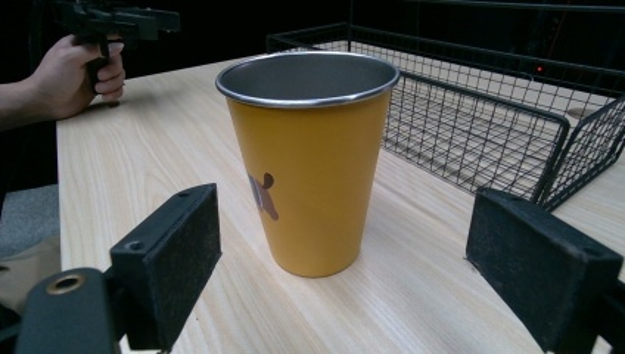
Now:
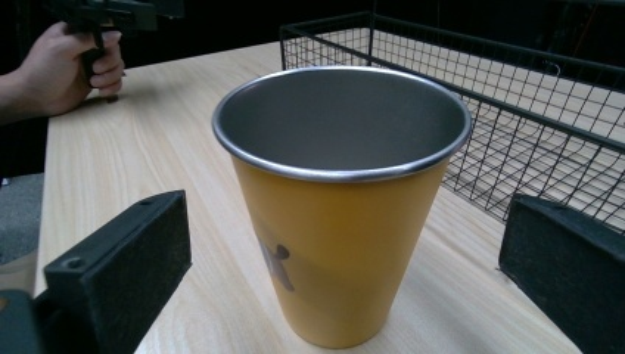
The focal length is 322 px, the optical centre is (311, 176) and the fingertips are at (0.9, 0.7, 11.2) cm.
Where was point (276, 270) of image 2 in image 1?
[264, 202]
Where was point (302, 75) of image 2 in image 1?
[283, 58]
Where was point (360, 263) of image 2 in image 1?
[327, 184]
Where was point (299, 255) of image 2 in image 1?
[282, 182]
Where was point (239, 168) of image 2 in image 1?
[233, 111]
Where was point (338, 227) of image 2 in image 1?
[308, 150]
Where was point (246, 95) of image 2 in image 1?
[239, 69]
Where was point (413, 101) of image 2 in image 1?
[366, 73]
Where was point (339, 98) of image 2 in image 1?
[312, 76]
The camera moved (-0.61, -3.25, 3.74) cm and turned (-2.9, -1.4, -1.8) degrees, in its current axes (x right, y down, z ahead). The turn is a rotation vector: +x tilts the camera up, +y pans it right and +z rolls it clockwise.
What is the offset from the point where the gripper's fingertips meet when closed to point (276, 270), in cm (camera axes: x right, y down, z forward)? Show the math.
Match in image 1: (264, 202)
Lens distortion: small
Without the rotation = (264, 202) rotated by (2.9, 1.4, 1.8) degrees = (272, 184)
Shift in y = 184 - 270 = -86 px
Pixels from centre = 184 - 176 = 8 px
Depth = (focal length * move down - pixels from centre * move ahead) / shift = (322 * (-3.25) - 8 * 3.74) / (-86) = (-1046.5 - 29.92) / (-86) = -1076.42 / (-86) = 12.5 cm
Right of the camera = (x - centre x) * depth / focal length = (276 - 311) * 12.5 / 322 = -1.4 cm
Down from the camera = (y - centre y) * depth / focal length = (270 - 176) * 12.5 / 322 = 3.6 cm
From the fingertips = (right, down, depth) - fingertips = (-1.4, 3.6, 12.5) - (0.9, 0.7, 11.2) = (-2.3, 2.9, 1.3) cm
Is that point where the fingertips would close? no
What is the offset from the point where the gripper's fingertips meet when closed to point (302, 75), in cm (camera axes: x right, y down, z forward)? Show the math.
Match in image 1: (283, 58)
Lens distortion: small
Without the rotation = (283, 58) rotated by (2.9, 1.4, 1.8) degrees = (294, 39)
Shift in y = 39 - 75 = -36 px
Pixels from centre = 39 - 176 = -137 px
Depth = (focal length * move down - pixels from centre * move ahead) / shift = (322 * (-3.25) - (-137) * 3.74) / (-36) = (-1046.5 - (-512.38)) / (-36) = -534.12 / (-36) = 14.8 cm
Right of the camera = (x - centre x) * depth / focal length = (302 - 311) * 14.8 / 322 = -0.4 cm
Down from the camera = (y - centre y) * depth / focal length = (75 - 176) * 14.8 / 322 = -4.6 cm
From the fingertips = (right, down, depth) - fingertips = (-0.4, -4.6, 14.8) - (0.9, 0.7, 11.2) = (-1.3, -5.3, 3.6) cm
Is that point where the fingertips would close? no
